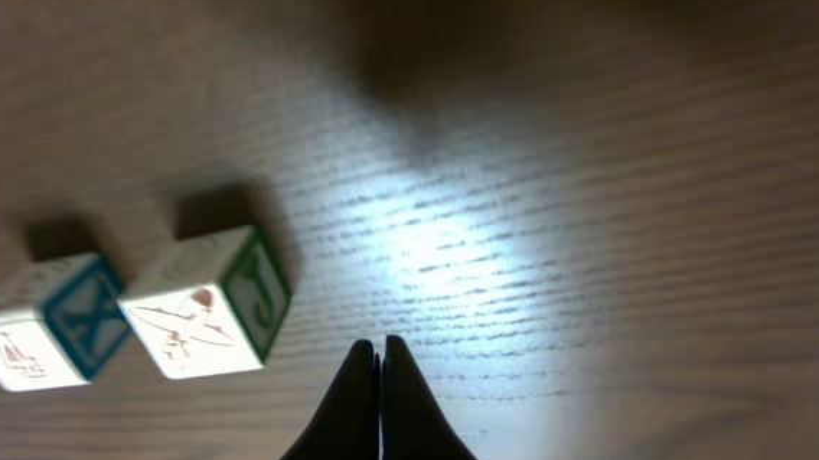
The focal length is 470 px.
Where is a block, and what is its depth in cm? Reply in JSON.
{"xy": [206, 302], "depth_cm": 11.6}
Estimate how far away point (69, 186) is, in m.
0.143
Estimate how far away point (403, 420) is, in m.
0.063
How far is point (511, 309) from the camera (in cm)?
13.9
